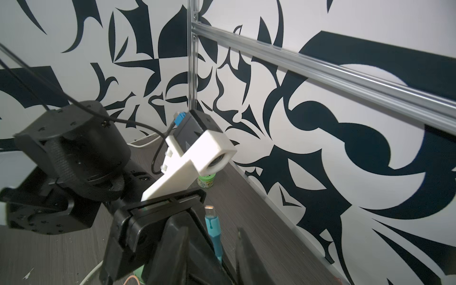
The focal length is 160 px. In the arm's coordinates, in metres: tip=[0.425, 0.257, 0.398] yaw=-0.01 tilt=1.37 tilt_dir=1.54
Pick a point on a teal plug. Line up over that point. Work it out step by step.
Teal plug: at (211, 223)
Spot straight below the gripper: (214, 262)
Error right in the picture ~ -0.005 m
Error up in the picture ~ 0.015 m
Picture right, in the arm's axes = (cos(yaw), sin(yaw)) = (cos(-0.01), sin(-0.01)) = (1.000, -0.010)
Picture up, in the arm's axes = (-sin(yaw), cos(yaw)) = (0.010, 1.000)
Move = error right * picture right + error up * picture up = -0.005 * (1.000, -0.010) + 0.015 * (0.010, 1.000) = (-0.005, 0.015) m
Goal = tip + move = (0.425, 0.257) + (-0.005, 0.015) = (0.420, 0.272) m
Distance to move = sqrt((-0.005)**2 + 0.015**2) = 0.016 m
Lined up already (within 0.02 m)? 0.016 < 0.02, so yes
